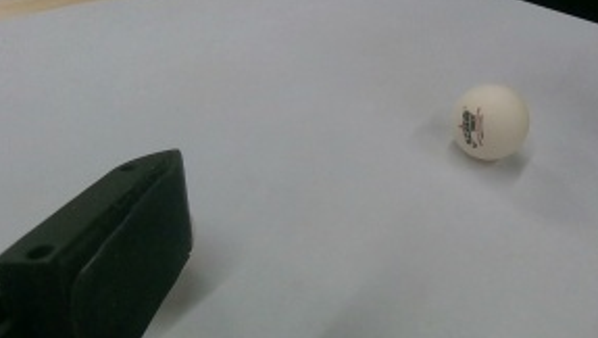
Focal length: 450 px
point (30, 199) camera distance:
0.20m
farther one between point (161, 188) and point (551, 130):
point (551, 130)
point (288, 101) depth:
0.27m
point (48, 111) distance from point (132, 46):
0.08m
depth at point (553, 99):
0.29m
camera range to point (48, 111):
0.25m
